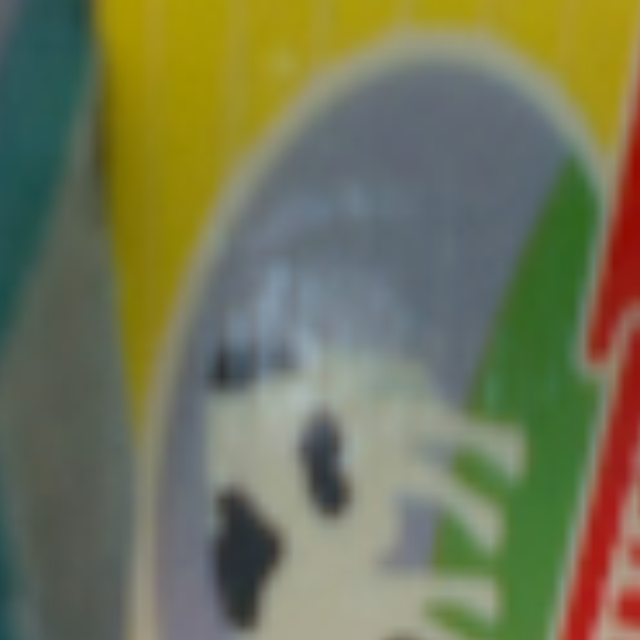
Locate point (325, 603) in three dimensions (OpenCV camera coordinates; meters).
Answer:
(0.000, 0.014, 0.086)

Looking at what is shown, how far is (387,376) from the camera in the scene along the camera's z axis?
0.258 ft

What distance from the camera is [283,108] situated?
71 mm

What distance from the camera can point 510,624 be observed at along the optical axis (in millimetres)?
87

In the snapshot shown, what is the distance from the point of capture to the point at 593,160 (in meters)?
0.072

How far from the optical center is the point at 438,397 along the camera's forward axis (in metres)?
0.079

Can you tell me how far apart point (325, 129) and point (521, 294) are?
1.5cm

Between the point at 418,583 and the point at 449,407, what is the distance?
11 millimetres

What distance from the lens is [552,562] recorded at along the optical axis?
85 mm

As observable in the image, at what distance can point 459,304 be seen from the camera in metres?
0.076

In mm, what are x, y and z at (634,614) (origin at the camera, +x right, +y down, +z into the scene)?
(22, 15, 87)

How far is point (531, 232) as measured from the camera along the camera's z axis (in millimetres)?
74

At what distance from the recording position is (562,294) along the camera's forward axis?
0.250ft

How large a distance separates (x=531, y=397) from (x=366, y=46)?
2.1cm

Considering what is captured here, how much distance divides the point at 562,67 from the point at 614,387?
0.057 ft

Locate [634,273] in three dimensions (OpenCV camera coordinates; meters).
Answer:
(0.019, -0.002, 0.076)
